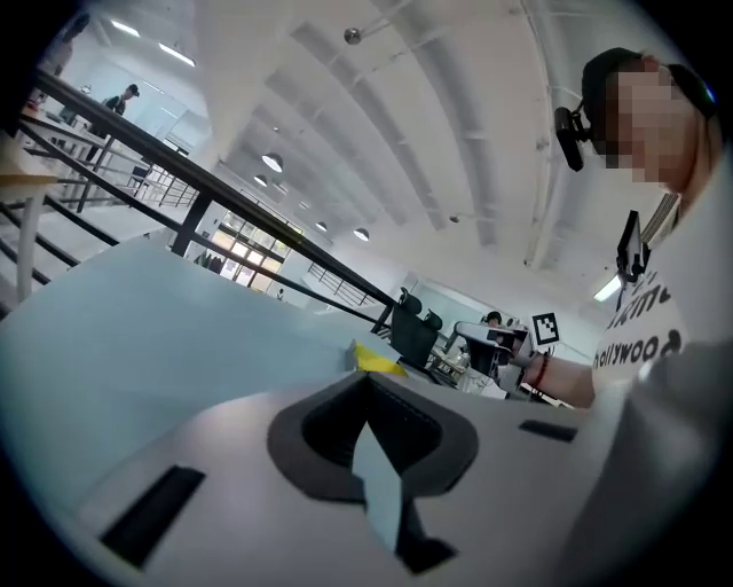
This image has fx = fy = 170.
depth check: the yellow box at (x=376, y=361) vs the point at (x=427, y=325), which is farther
The point at (x=427, y=325).
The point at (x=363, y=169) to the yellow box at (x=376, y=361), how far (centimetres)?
458.8 centimetres.
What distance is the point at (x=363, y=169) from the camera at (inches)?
149.8 inches.
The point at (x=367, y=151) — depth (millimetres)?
3252 millimetres.
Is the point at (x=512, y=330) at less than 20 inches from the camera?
Yes.
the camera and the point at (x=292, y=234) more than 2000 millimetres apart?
No.
